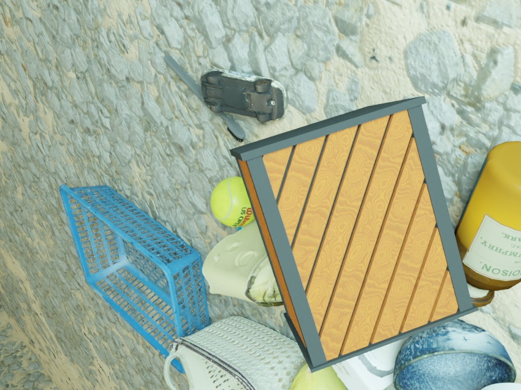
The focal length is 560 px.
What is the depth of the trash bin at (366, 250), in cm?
48.2
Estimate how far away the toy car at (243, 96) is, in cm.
64.3
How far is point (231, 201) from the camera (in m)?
0.697
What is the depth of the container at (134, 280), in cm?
105.6
